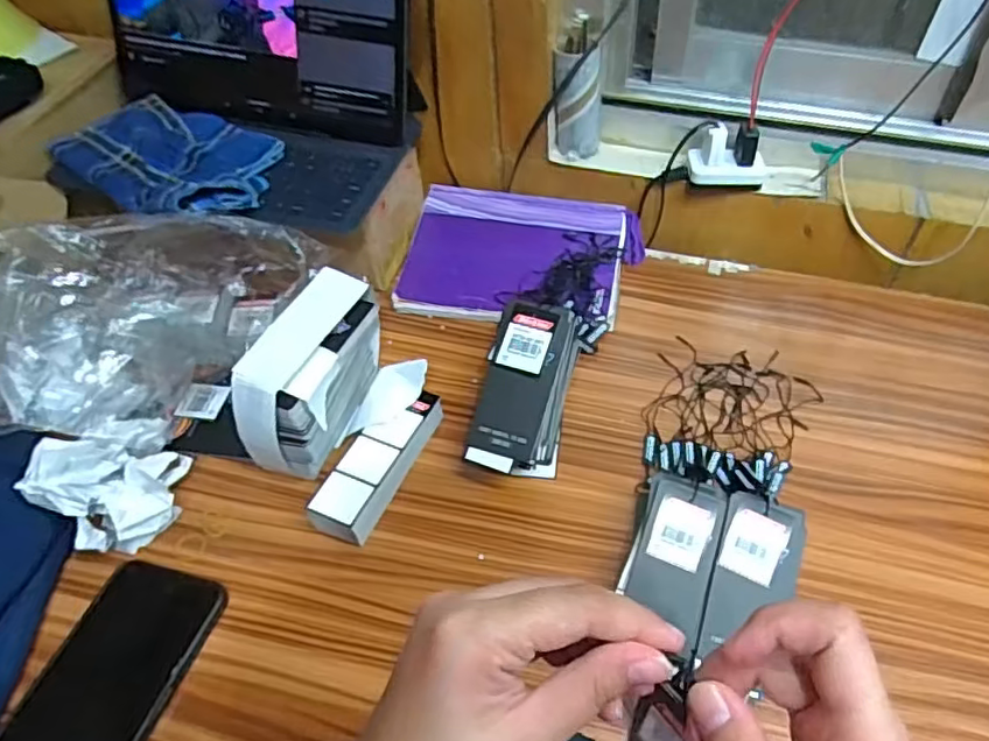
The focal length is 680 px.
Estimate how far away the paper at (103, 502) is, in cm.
46.1
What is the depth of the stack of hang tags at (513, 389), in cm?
52.1
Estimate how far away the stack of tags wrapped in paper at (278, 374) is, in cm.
51.0
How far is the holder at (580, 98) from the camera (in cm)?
64.0
